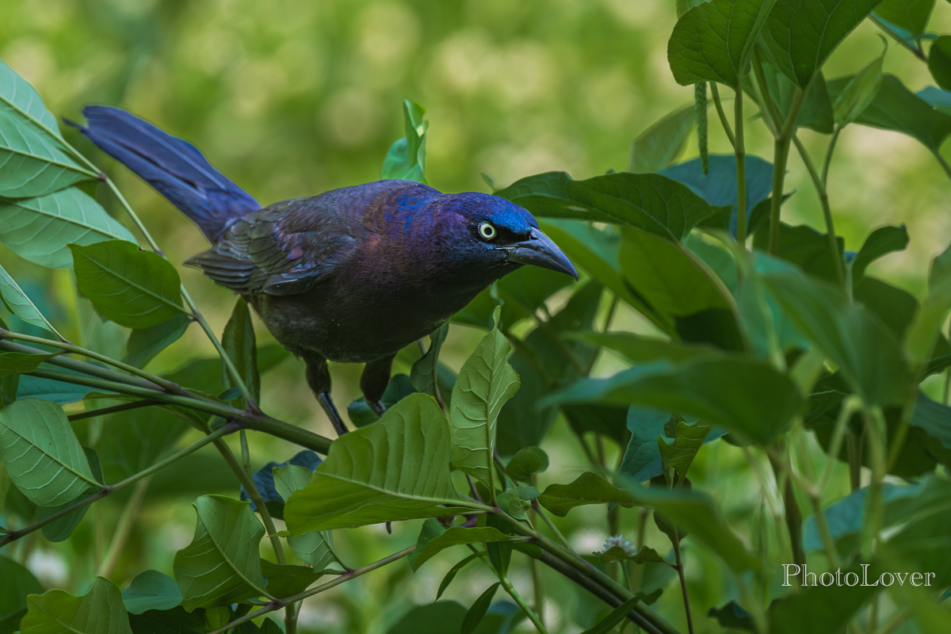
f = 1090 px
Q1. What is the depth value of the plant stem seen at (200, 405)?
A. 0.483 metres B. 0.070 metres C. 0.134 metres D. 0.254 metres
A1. A

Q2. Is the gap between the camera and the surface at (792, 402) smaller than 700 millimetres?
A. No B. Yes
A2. B

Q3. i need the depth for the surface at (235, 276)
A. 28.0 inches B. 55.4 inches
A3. A

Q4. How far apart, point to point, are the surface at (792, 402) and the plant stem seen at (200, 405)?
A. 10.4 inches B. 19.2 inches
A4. A

